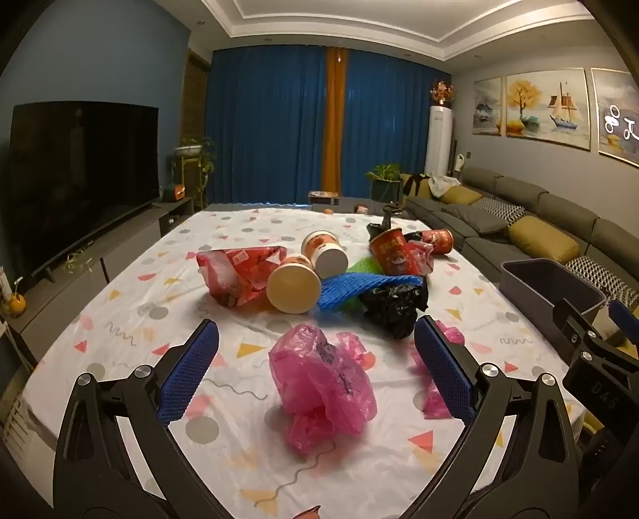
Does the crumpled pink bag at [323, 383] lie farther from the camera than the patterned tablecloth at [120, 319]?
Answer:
nope
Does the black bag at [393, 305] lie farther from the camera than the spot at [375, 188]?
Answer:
nope
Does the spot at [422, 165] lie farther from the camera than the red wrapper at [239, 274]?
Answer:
yep
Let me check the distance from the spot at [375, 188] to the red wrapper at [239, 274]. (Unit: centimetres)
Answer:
139.2
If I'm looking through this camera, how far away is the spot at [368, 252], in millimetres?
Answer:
536
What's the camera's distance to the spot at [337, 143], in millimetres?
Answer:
3120
